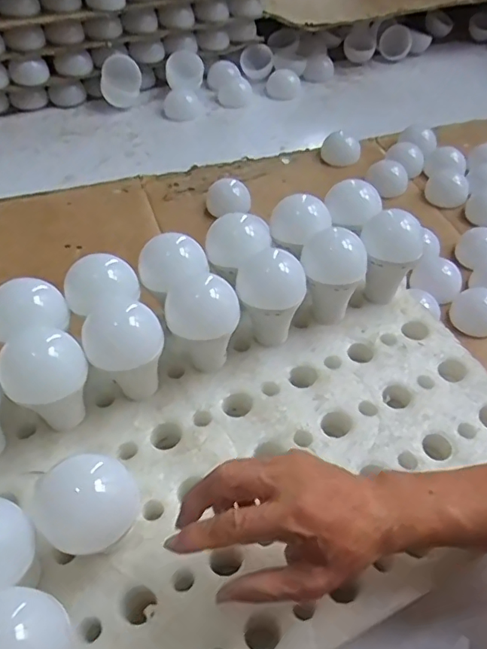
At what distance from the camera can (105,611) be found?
0.380m

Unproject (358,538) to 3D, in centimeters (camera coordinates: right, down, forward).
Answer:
(7.0, 13.1, 31.3)

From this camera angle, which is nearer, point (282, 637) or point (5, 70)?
point (282, 637)

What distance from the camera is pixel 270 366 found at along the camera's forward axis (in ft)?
1.723

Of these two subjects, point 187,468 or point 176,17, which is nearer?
point 187,468

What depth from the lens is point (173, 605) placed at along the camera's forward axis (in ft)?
1.272

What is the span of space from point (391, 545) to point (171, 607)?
0.572 ft

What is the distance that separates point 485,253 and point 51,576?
638 millimetres

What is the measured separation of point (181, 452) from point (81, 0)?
0.844m

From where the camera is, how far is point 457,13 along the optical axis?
116.1 centimetres

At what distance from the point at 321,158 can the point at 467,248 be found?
30.1 cm

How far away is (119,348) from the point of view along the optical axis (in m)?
0.454

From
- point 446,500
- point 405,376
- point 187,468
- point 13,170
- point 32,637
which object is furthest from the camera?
point 13,170

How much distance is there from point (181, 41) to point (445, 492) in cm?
98.6

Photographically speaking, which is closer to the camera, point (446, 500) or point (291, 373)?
point (446, 500)

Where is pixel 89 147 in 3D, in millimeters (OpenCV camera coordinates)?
(-256, -292, 942)

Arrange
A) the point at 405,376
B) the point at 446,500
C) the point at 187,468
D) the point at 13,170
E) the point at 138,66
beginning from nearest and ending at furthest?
1. the point at 446,500
2. the point at 187,468
3. the point at 405,376
4. the point at 13,170
5. the point at 138,66

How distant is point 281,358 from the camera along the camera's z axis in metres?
0.532

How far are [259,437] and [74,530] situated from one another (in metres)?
0.180

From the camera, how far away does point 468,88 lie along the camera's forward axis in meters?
1.116

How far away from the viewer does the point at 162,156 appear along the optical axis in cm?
94.2

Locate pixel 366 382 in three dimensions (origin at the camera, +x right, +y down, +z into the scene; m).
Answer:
(0.121, 0.057, 0.516)

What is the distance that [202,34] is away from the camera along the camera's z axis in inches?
42.43
